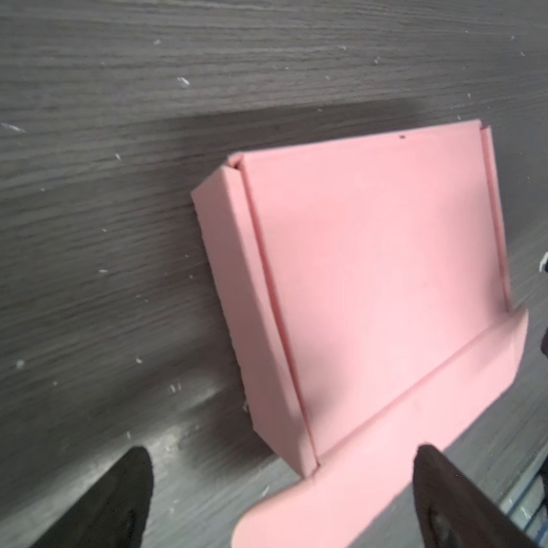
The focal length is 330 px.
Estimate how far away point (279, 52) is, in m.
0.15
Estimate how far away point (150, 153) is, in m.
0.12
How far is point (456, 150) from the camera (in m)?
0.16
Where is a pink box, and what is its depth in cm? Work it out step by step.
Pixel: (353, 233)
Opposite edges: (346, 139), (387, 503)
Size in pixels = √((387 − 346)² + (503 − 139)²) = 366 px
True size ≈ 13.8 cm
Depth = focal length × true size / size in pixels = 330 × 13.8 / 366 = 12.4 cm
